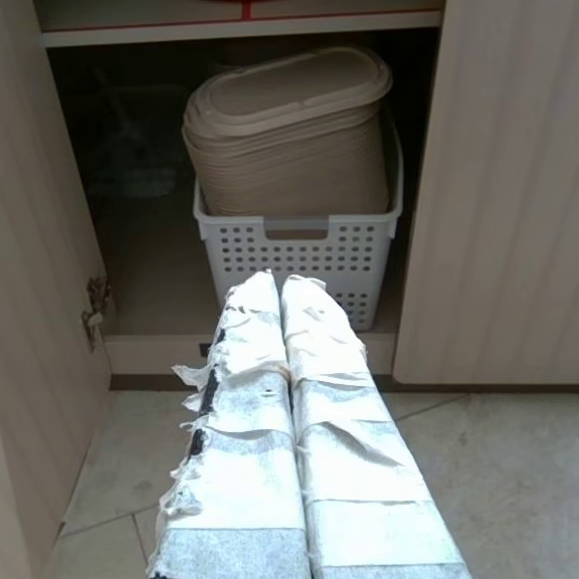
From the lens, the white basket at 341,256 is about 834 millimetres away.
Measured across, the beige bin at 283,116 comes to 232 millimetres.
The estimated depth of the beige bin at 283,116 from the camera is 736 millimetres.
